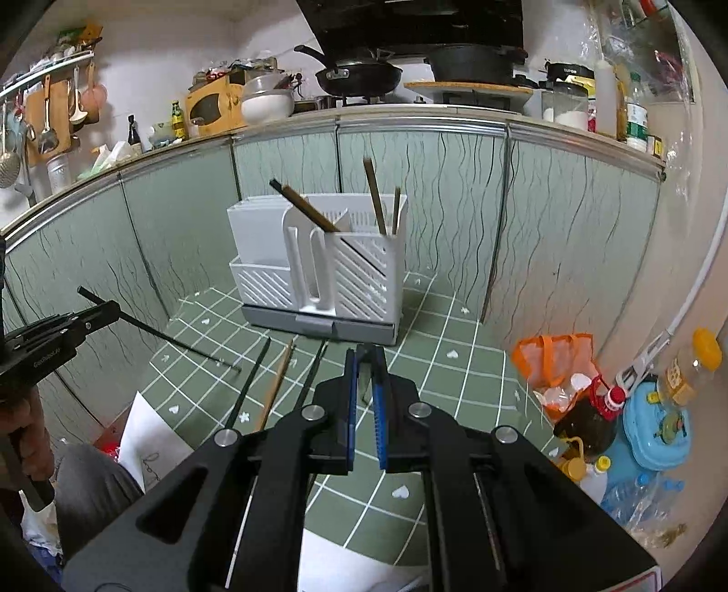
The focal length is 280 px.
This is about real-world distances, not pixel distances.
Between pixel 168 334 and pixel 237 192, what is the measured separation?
0.723 metres

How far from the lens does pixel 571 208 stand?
498 millimetres

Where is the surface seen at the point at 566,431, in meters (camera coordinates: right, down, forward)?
(0.443, 0.304, 0.426)

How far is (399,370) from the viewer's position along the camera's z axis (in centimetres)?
34.0

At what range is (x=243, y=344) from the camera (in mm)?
386

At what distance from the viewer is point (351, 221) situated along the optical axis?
1.215ft

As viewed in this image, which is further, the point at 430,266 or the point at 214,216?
the point at 214,216

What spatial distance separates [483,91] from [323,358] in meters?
0.850

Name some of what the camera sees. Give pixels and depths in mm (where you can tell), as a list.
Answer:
- blue toy [655, 428]
- white paper [146, 442]: 232 mm
- dark chopstick [174, 341]
- orange bag [560, 360]: 556 mm

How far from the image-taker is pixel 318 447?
6.9cm

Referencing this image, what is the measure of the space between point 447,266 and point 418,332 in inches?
15.98

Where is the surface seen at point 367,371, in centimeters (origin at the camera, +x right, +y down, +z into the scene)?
(0.3, 3.5, 11.7)

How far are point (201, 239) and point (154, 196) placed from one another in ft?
0.806

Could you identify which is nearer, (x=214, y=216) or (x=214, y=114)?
(x=214, y=216)

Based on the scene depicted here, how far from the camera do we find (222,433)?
6.6 centimetres

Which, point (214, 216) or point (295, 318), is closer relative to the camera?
point (295, 318)

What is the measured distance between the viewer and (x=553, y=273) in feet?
1.959

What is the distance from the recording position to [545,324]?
2.205ft
